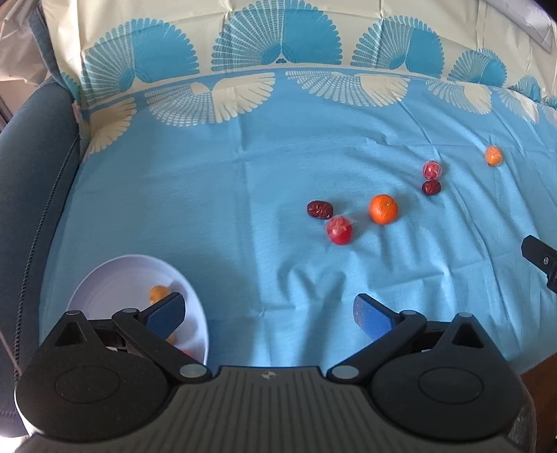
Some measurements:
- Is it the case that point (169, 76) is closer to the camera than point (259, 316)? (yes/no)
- No
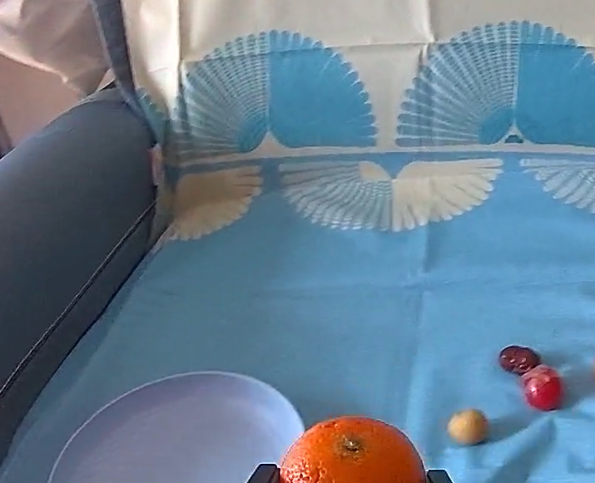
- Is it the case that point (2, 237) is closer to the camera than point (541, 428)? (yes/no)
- No
